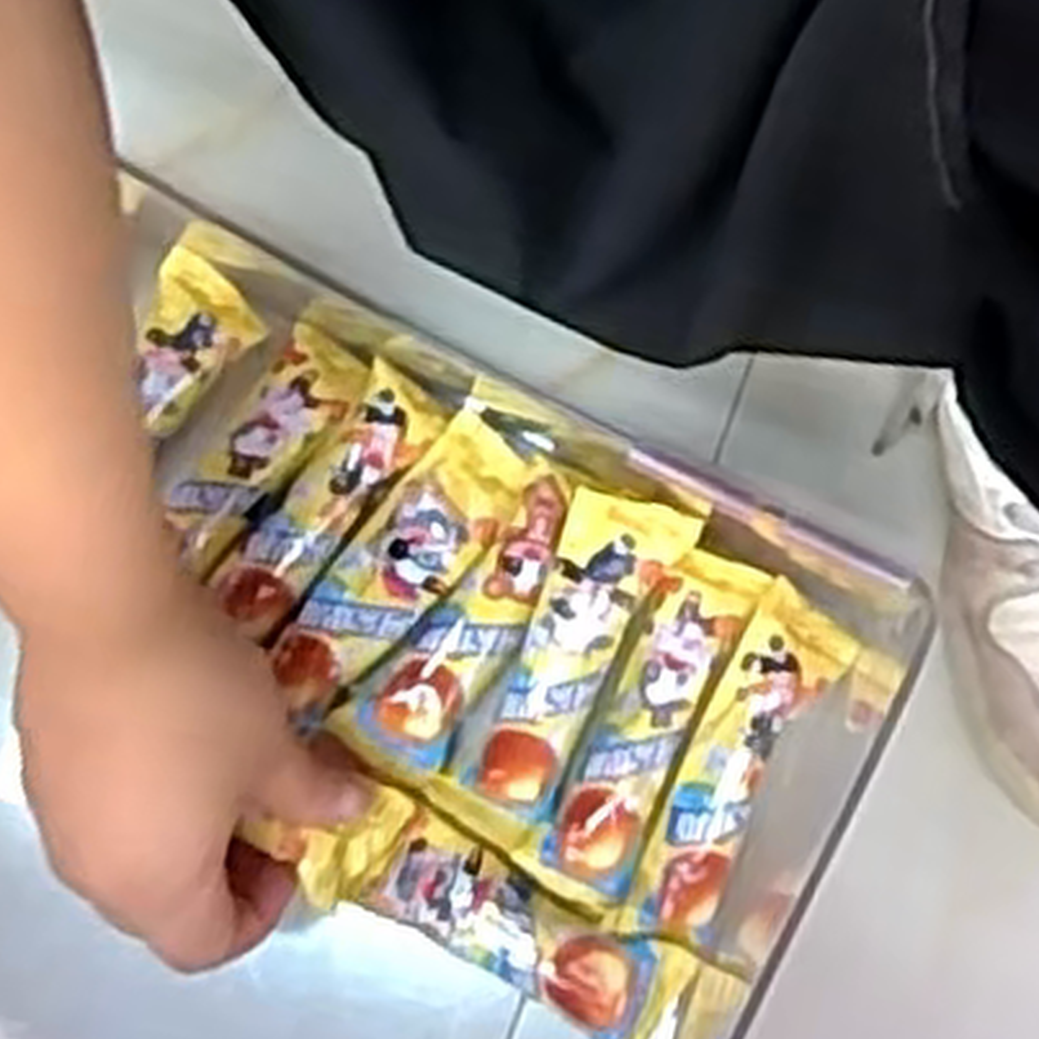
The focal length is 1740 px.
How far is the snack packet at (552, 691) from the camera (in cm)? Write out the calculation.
Opposite edges: (645, 499), (467, 820)
Real size ≈ 11.0 cm
Apparent size = √((645 - 467)² + (820 - 499)²) = 367 px
Distance from the camera = focal length · real size / apparent size = 1740 · 11.0 / 367 = 52.2 cm
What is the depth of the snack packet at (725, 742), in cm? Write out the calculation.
Opposite edges: (815, 607), (656, 937)
Real size ≈ 11.1 cm
Apparent size = √((815 - 656)² + (937 - 607)²) = 366 px
Distance from the camera = focal length · real size / apparent size = 1740 · 11.1 / 366 = 52.8 cm
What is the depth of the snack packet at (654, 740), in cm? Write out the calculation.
Opposite edges: (723, 556), (567, 885)
Real size ≈ 10.9 cm
Apparent size = √((723 - 567)² + (885 - 556)²) = 364 px
Distance from the camera = focal length · real size / apparent size = 1740 · 10.9 / 364 = 52.1 cm
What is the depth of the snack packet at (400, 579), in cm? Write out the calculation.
Opposite edges: (506, 437), (288, 702)
Real size ≈ 10.6 cm
Apparent size = √((506 - 288)² + (702 - 437)²) = 343 px
Distance from the camera = focal length · real size / apparent size = 1740 · 10.6 / 343 = 53.8 cm
